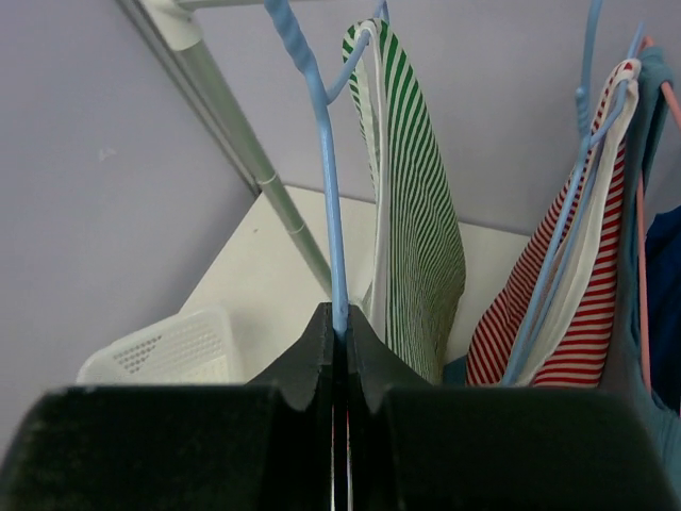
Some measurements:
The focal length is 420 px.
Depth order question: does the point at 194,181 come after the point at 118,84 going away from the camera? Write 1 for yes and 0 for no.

1

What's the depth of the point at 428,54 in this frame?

47.8cm

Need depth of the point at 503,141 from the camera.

53.1cm

